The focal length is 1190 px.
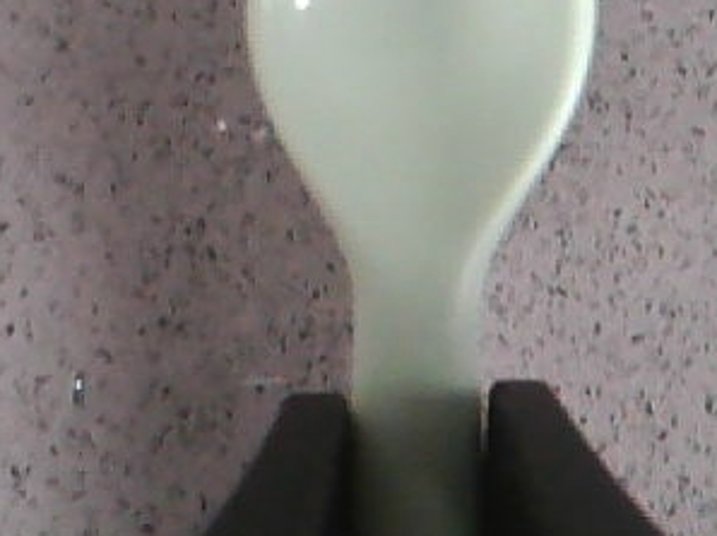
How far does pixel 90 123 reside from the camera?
0.879 ft

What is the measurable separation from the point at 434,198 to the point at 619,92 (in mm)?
152

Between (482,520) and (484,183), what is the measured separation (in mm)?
36

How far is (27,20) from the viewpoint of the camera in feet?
0.888

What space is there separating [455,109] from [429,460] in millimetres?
40

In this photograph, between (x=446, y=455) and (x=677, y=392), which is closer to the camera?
(x=446, y=455)

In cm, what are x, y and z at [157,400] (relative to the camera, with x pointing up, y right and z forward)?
(-2.8, -4.3, 26.2)

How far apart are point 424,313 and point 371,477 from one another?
0.062ft

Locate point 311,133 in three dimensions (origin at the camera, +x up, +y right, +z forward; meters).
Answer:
(0.015, -0.005, 0.132)

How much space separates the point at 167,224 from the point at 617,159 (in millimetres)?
102

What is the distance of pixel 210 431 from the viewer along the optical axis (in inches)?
10.30

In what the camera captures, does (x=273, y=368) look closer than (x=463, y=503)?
No

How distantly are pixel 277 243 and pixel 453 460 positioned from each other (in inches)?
6.13

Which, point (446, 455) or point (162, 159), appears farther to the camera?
point (162, 159)

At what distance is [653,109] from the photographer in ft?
0.879

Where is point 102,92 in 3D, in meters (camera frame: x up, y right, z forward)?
(0.040, -0.057, 0.269)

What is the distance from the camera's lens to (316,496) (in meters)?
0.096

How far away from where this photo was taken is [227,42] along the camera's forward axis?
0.270 meters

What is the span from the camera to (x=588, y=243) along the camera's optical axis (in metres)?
0.265

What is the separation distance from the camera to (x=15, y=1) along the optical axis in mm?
271

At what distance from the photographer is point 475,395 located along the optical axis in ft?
0.393
